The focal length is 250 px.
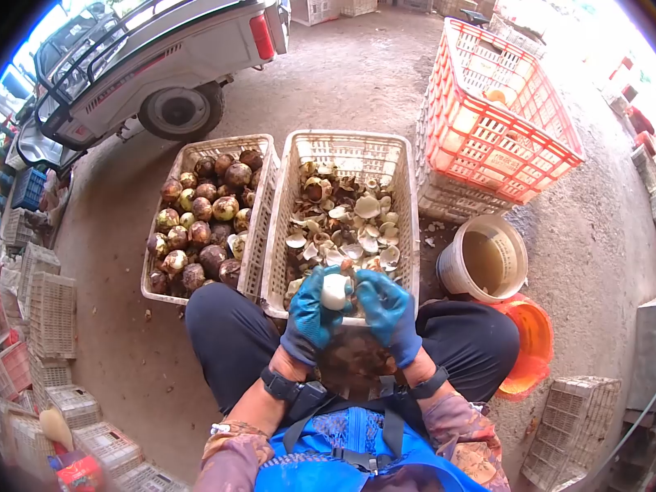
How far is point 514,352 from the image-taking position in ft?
0.986

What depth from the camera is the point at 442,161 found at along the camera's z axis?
51.8 cm

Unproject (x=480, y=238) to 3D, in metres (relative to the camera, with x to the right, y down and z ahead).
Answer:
(0.443, -0.030, 0.638)

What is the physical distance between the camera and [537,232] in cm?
62.4

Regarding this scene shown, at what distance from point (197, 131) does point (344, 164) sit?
0.680 meters

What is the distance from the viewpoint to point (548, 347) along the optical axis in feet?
1.296

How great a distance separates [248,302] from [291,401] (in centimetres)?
18.6

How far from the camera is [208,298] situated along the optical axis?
1.160ft

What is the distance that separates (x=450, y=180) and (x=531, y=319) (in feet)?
1.384

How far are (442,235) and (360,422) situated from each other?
62.1 centimetres

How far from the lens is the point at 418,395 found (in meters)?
0.296

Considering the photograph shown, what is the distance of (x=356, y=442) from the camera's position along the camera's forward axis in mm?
264

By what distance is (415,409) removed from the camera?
0.302m

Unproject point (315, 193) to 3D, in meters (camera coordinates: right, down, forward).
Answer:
(-0.036, -0.148, 0.702)

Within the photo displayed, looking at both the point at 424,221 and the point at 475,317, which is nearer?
the point at 475,317

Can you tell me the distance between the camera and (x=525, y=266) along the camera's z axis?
0.490 metres

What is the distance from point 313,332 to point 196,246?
16.70 inches

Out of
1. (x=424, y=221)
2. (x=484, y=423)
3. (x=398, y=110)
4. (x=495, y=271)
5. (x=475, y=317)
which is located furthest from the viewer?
(x=398, y=110)

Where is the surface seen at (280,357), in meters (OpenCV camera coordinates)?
(-0.068, 0.154, 0.325)

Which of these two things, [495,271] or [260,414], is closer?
[260,414]

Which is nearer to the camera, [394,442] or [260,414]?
[394,442]

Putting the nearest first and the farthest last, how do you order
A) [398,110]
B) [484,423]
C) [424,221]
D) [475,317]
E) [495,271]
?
[484,423] → [475,317] → [495,271] → [424,221] → [398,110]

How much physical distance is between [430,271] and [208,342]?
0.630 m
